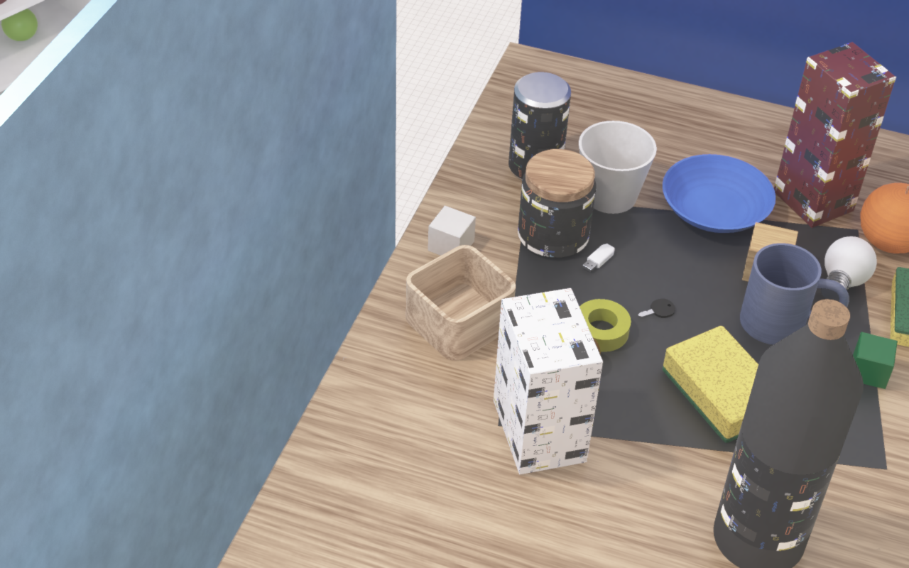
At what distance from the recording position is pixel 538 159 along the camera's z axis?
158.3 cm

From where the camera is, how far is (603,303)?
5.063 feet

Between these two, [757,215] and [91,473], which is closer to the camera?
[91,473]

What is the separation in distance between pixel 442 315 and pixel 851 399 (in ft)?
1.498

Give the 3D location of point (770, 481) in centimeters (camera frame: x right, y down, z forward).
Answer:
(27.5, 17.1, 123.4)

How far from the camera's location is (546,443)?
54.10 inches

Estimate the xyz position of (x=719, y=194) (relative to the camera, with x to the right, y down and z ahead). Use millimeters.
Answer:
(317, -108, 1698)

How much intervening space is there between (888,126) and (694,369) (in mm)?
625

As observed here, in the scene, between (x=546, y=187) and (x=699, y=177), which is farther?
(x=699, y=177)

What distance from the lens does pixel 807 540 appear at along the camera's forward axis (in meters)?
1.323

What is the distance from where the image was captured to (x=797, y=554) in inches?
51.95

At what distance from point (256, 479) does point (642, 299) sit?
2.055ft

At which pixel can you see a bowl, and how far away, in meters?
(718, 193), 1.699 meters

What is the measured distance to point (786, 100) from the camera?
192.3 cm

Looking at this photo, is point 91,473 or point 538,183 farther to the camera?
point 538,183

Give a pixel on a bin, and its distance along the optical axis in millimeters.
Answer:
(457,297), 1565 millimeters

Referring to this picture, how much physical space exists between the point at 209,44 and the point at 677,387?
0.593 m

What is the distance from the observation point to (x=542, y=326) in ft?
4.376

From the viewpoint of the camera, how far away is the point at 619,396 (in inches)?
58.11
